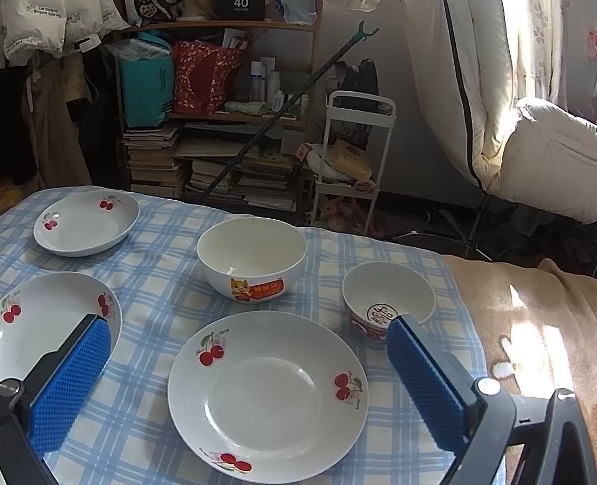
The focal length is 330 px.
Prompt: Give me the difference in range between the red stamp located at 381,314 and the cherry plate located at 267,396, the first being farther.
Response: About 9.6 cm

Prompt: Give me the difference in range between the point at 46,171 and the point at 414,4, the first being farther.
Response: About 23.7 cm

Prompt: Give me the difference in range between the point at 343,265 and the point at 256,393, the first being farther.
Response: About 17.9 cm

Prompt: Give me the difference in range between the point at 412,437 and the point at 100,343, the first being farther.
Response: About 17.9 cm

